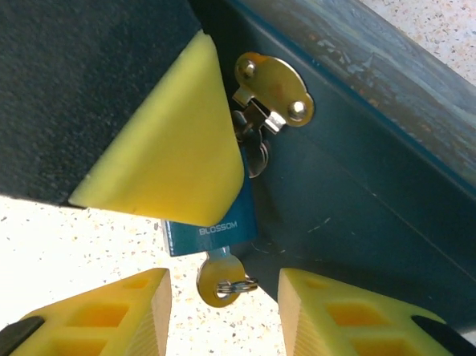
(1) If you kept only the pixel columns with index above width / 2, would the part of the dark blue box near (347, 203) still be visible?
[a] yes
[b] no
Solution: [a]
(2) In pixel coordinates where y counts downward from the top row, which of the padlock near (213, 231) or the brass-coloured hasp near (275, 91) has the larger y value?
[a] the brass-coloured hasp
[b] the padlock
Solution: [b]
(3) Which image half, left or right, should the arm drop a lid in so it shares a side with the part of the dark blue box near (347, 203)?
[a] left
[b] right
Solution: [b]
